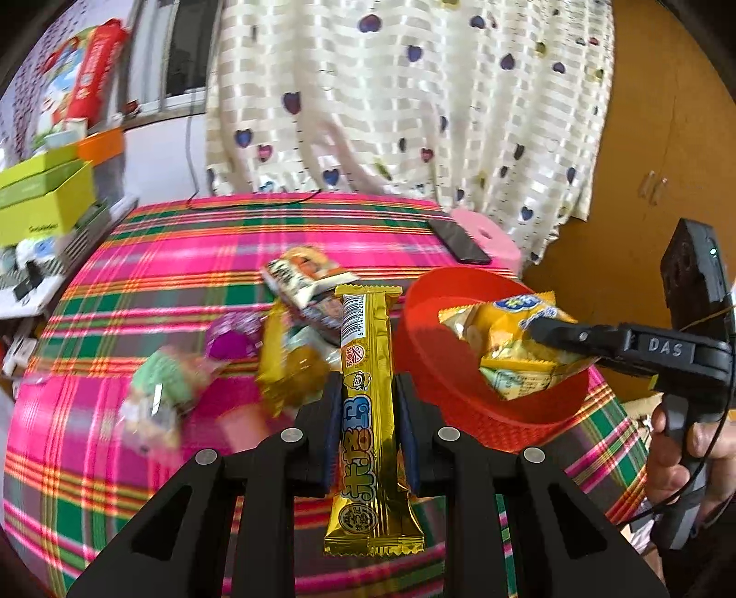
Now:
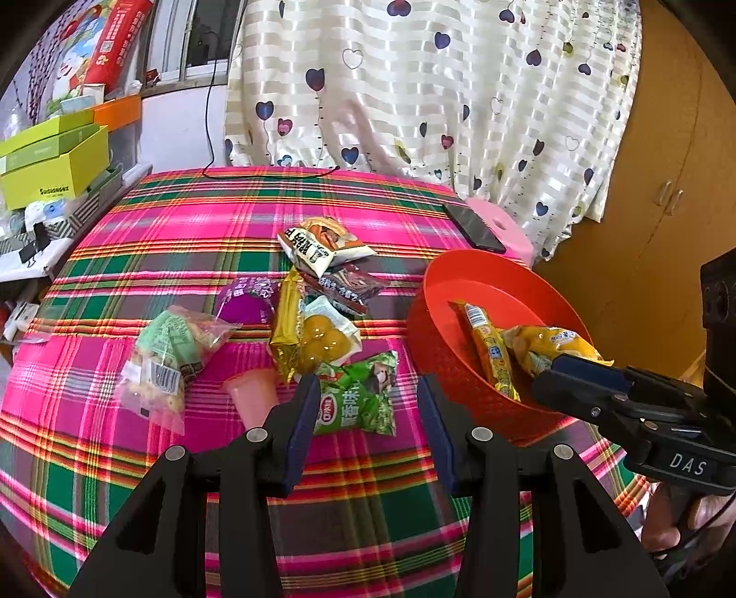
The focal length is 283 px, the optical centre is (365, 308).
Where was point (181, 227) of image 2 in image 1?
[169, 263]
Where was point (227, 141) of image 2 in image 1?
[209, 171]
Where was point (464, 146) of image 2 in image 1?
[444, 158]
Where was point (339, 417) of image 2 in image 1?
hidden
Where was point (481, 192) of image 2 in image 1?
[464, 202]
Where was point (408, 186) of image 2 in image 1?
[391, 204]
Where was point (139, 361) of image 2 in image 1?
[135, 401]
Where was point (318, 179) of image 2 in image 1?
[300, 204]
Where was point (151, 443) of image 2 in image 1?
[152, 479]
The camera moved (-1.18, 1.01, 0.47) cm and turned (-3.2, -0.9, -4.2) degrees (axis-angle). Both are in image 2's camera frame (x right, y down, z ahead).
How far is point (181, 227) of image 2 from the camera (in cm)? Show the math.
Match in image 1: (169, 263)
Lens distortion: too large to triangulate
Estimated depth ≈ 32.9 cm
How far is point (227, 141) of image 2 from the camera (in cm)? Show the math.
Match in image 1: (209, 171)
Lens distortion: too large to triangulate
Estimated depth ≈ 55.4 cm
